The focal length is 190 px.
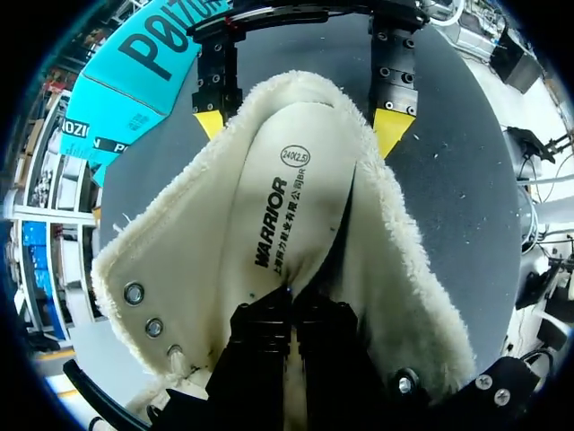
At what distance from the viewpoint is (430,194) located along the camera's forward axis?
9.9 cm

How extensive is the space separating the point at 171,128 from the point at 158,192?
8.2 centimetres

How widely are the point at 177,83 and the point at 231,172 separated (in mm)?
228

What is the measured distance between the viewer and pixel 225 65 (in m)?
0.072

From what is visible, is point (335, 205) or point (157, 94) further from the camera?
point (157, 94)

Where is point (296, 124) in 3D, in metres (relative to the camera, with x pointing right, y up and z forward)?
(0.002, 0.051, 0.091)

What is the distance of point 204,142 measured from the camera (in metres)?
0.157

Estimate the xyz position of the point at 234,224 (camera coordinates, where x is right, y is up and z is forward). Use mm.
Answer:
(-32, -2, 101)

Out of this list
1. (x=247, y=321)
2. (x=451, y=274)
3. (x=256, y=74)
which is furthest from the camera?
(x=256, y=74)

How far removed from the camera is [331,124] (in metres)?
0.087

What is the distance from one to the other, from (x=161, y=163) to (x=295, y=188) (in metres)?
0.185

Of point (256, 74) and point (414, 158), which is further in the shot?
point (256, 74)

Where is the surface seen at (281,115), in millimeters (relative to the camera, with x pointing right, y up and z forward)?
(-6, 58, 92)

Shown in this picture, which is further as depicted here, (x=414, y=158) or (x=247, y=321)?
(x=414, y=158)

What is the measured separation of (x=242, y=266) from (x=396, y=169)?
113 mm

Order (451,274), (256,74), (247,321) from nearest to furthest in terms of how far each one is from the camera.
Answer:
(247,321), (451,274), (256,74)

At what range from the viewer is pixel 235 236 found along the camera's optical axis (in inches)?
3.99

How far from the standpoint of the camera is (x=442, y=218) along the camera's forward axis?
96 mm

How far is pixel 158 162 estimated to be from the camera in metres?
0.182

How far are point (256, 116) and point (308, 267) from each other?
0.084m

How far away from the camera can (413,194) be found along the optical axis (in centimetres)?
10.3

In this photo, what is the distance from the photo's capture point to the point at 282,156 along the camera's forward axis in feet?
0.308

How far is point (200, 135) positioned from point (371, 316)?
0.658ft
